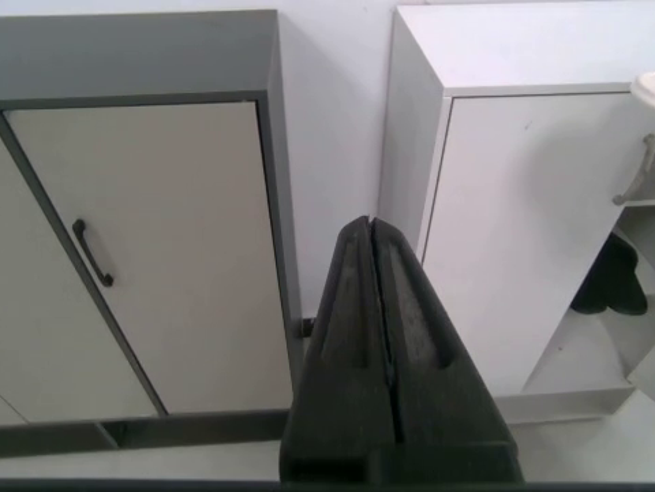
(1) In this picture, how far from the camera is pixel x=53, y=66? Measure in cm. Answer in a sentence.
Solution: The image puts pixel x=53, y=66 at a depth of 45.4 centimeters.
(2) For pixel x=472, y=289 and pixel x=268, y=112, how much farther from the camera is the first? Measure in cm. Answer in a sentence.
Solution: From the viewpoint, pixel x=472, y=289 is farther than pixel x=268, y=112 by approximately 17.7 centimeters.
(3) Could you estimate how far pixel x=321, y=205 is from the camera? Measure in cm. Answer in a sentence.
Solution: Looking through the camera, pixel x=321, y=205 is about 81.0 centimeters away.
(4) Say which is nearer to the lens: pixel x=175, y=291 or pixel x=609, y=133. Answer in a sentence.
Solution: In this photo, of pixel x=175, y=291 and pixel x=609, y=133, the one closer to the camera is pixel x=609, y=133.
